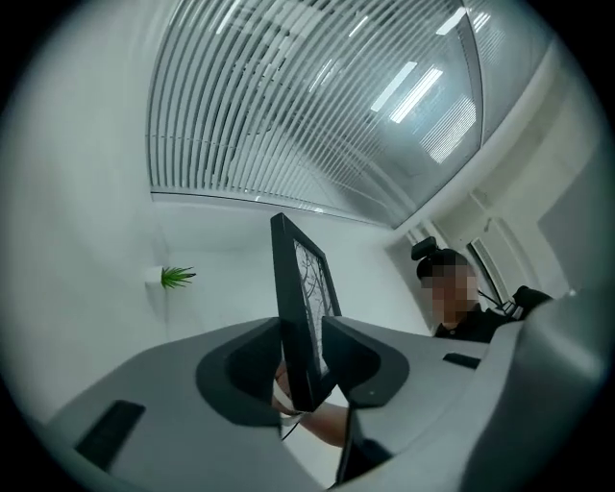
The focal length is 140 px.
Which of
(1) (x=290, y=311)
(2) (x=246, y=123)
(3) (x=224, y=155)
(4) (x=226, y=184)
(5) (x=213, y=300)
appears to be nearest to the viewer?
(1) (x=290, y=311)

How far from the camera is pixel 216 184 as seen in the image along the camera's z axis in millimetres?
401

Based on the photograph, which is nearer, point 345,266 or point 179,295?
point 179,295

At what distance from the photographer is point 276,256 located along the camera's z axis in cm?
11.8

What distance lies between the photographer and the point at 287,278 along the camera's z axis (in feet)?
0.36

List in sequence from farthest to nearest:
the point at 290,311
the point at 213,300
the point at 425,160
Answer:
the point at 425,160 → the point at 213,300 → the point at 290,311

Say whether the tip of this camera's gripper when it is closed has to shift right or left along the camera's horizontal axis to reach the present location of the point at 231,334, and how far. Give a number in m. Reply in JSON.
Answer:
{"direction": "left", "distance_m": 0.049}

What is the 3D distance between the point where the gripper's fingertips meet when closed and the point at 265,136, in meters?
0.45

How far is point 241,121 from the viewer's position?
283 millimetres

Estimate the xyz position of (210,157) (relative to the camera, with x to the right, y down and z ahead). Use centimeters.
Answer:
(-26.7, -24.8, 32.4)

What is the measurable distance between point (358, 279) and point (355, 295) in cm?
14.5

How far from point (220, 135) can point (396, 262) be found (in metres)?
1.81

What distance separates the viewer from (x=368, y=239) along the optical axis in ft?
3.95

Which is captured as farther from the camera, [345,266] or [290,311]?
[345,266]

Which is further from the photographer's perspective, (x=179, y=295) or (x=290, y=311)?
(x=179, y=295)

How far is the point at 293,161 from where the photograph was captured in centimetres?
44.4

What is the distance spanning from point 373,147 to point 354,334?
25.19 inches

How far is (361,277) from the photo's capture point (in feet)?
3.38

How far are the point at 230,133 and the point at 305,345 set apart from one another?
46.7cm

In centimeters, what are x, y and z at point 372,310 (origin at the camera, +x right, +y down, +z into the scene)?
(45.3, 45.0, 90.2)

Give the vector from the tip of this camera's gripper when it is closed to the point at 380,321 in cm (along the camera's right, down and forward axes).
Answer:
(50.7, 47.9, 77.8)

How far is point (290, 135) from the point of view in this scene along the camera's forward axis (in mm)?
364

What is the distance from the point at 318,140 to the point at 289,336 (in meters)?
0.51

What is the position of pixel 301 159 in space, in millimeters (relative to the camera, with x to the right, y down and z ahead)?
(-18, -292, 444)

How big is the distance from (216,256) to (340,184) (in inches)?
25.39

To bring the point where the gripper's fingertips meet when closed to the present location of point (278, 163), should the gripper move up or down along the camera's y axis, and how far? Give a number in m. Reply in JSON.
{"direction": "up", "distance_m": 0.322}

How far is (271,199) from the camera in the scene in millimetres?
538
